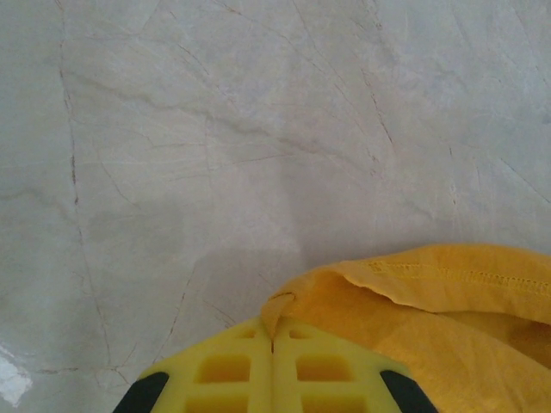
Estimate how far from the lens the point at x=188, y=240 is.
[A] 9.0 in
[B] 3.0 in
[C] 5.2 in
C
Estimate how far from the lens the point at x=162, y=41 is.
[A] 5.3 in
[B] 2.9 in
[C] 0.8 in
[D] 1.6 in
A
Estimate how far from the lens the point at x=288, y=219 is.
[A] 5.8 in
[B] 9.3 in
A
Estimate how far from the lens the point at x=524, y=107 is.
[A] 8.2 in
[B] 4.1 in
A
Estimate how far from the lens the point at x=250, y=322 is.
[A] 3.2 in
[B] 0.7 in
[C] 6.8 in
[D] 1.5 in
A
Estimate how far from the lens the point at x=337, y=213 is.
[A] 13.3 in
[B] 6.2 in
B
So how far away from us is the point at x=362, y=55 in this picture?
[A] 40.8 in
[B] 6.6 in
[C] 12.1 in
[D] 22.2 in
B
